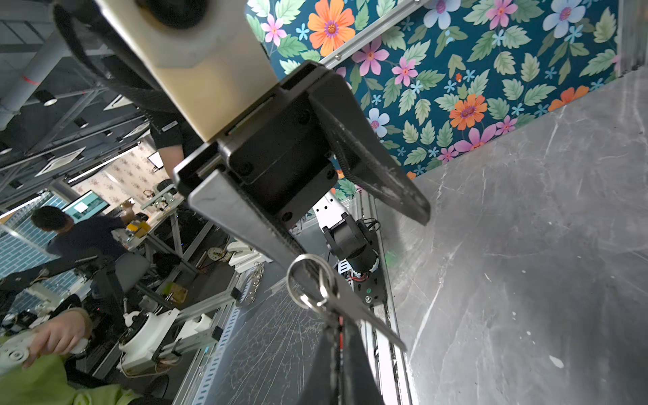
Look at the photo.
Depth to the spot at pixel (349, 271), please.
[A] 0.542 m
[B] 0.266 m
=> A
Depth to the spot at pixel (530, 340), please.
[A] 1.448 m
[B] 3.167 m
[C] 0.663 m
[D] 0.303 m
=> D
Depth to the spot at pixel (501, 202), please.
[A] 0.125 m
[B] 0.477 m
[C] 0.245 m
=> B
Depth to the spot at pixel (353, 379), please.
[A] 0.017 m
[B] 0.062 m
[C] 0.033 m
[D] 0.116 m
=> B
